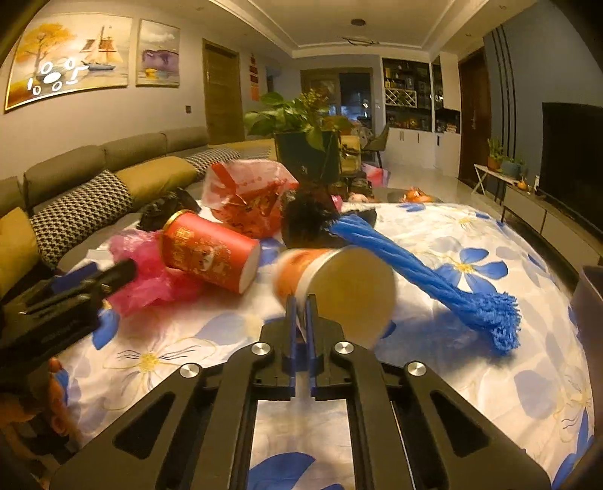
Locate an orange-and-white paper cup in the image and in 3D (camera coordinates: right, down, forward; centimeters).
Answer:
(339, 287), at (2.2, 2.3, 13.3)

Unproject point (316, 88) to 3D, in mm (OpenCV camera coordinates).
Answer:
(308, -3398, 4140)

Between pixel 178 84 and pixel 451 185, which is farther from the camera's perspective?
pixel 451 185

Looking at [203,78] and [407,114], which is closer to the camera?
[203,78]

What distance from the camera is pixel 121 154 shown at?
120.8 centimetres

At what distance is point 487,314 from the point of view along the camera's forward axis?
122 mm

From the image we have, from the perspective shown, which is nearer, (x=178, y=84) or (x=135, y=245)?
(x=135, y=245)

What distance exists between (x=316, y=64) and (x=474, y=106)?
3.246m

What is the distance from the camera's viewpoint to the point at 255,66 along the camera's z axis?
314.4 centimetres

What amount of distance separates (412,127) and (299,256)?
16.502ft

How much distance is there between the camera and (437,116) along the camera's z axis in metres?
3.493

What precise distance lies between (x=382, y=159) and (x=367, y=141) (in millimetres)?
1418

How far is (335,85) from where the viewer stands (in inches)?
157.83

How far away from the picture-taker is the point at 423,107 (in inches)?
142.52

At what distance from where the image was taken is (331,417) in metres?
0.112

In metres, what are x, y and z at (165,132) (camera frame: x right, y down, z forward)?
(-1.200, -1.010, 1.616)

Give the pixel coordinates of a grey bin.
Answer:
(590, 302)

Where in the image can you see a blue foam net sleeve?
(433,275)

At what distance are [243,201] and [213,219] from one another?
81 millimetres

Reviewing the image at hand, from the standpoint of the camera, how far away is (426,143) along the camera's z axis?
3.901m
